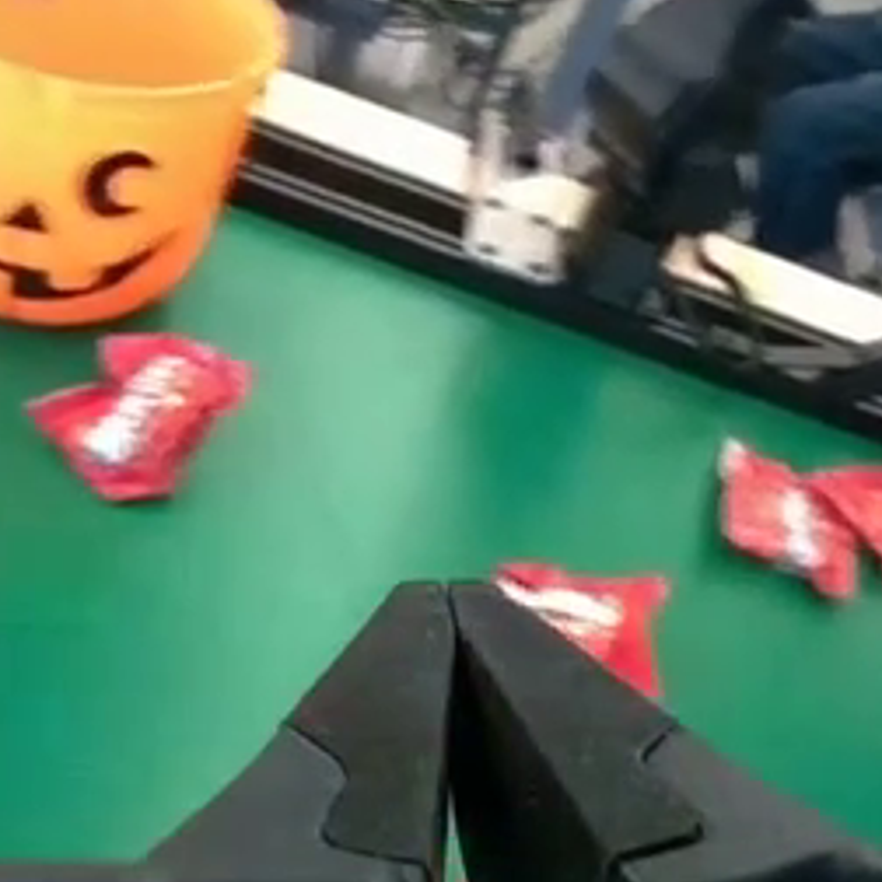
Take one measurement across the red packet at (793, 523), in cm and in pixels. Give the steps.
Real size ~ 7.1 cm
Opposite edges: (722, 485), (855, 557)
Size in the image = sqrt((855 - 722)**2 + (557 - 485)**2) = 151 px
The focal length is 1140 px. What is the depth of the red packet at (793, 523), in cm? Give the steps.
Distance from the camera = focal length * real size / size in the image = 1140 * 7.1 / 151 = 53.6 cm
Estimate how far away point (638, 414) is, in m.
0.597
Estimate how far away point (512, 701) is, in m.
0.079
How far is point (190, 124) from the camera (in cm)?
43.4
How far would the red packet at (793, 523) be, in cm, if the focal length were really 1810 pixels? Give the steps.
Distance from the camera = focal length * real size / size in the image = 1810 * 7.1 / 151 = 85.1 cm
